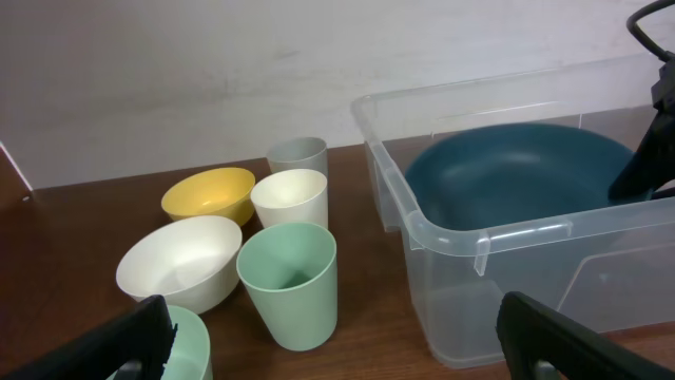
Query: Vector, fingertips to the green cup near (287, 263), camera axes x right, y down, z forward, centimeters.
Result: (-4.4, 2.9, 20.1)
